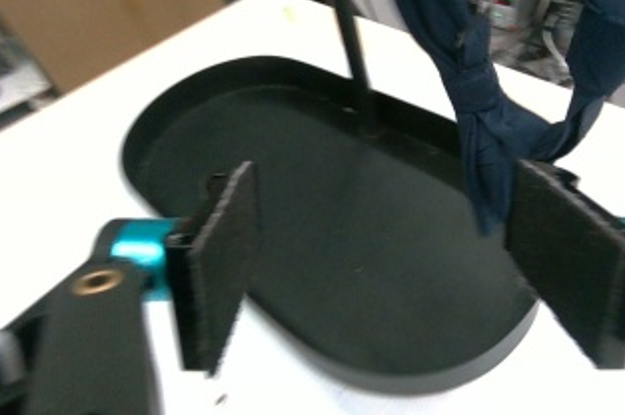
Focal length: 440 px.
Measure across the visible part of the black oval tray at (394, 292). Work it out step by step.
Physical size ≈ 15.1 cm
Edges: (258, 303), (438, 116)
Size in pixels = sqrt((438 - 258)^2 + (303 - 116)^2) = 260 px
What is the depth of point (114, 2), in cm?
158.5
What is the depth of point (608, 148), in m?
0.272
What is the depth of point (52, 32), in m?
1.521
